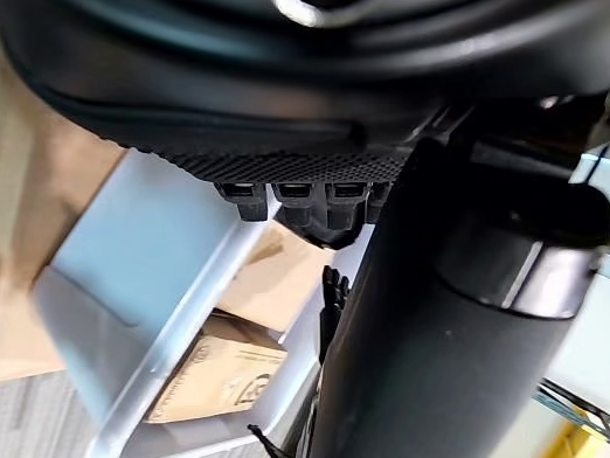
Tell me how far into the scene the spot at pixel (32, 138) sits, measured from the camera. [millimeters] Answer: That's 496 mm.
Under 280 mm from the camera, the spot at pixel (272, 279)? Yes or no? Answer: no
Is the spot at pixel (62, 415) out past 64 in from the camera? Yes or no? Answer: no
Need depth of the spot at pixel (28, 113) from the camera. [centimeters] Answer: About 50.4 cm from the camera.
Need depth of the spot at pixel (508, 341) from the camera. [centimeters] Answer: It's about 5.1 cm away.
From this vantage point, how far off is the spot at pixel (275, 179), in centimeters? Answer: The depth is 9.6 cm.
